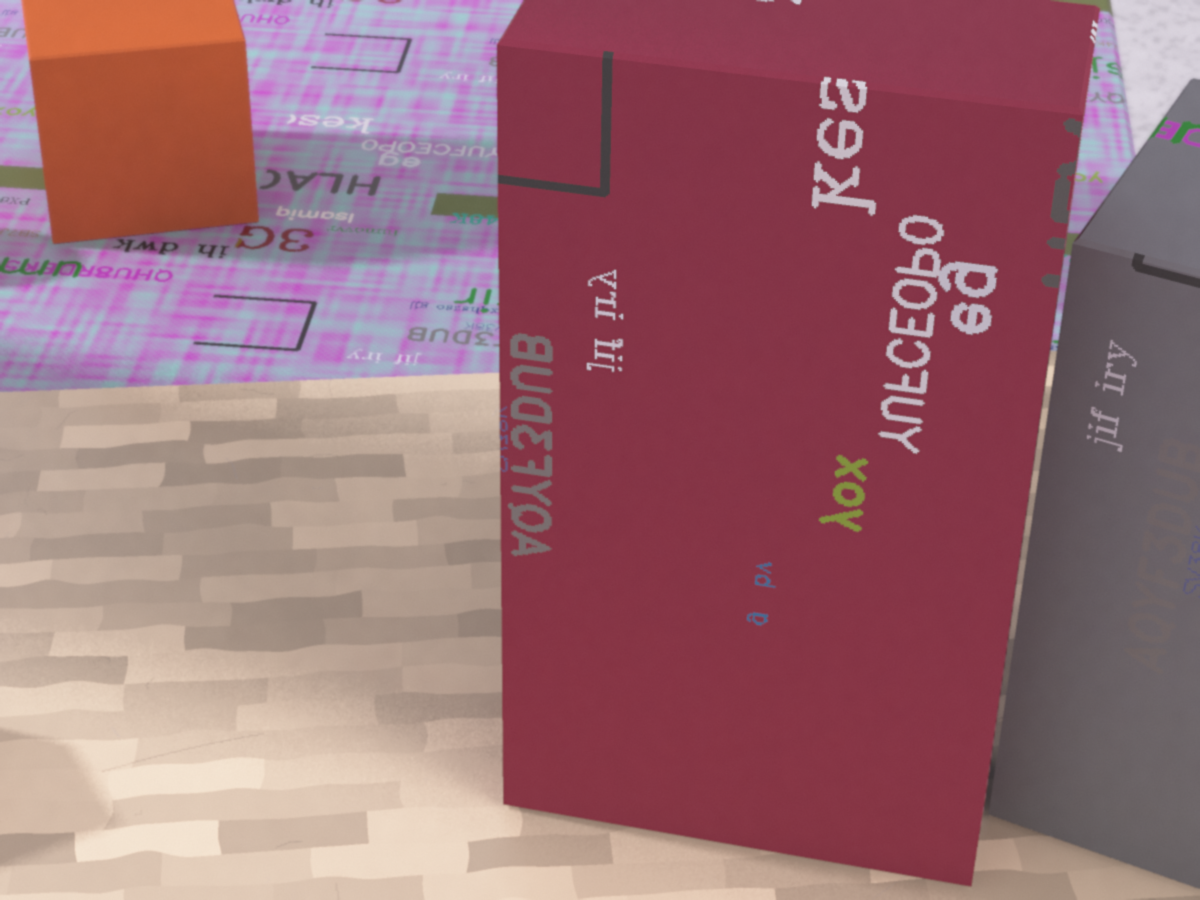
What's the depth of the box at x=774, y=406 in this frame?
a: 22.8 centimetres b: 41.6 centimetres
b
Taking depth into account, what's the distance between the spot at pixel x=1144, y=765 and the box at x=774, y=406?
a: 46.8 centimetres b: 10.6 centimetres c: 22.3 centimetres d: 98.5 centimetres
b
What's the distance from my viewpoint to the block at x=141, y=116?
a: 64.1 centimetres b: 34.8 centimetres c: 118.1 centimetres
a
Depth estimate for the spot at pixel x=1154, y=445, please.
a: 72.8 centimetres b: 42.1 centimetres c: 125.7 centimetres d: 217.1 centimetres
b
distance camera the spot at pixel x=903, y=824
a: 19.2 centimetres b: 71.6 centimetres c: 46.2 centimetres d: 29.8 centimetres
c
Report the point-to-point distance between the spot at pixel x=317, y=197 and the block at x=141, y=116.
a: 2.8 centimetres b: 12.2 centimetres c: 5.9 centimetres
c
Figure out whether the spot at pixel x=1117, y=616 or the spot at pixel x=317, y=197 is nearer the camera.
a: the spot at pixel x=317, y=197 b: the spot at pixel x=1117, y=616
b
How far away does the spot at pixel x=641, y=544 sit from the point where this was shot?
a: 29.3 centimetres b: 65.6 centimetres c: 43.9 centimetres d: 19.6 centimetres
c
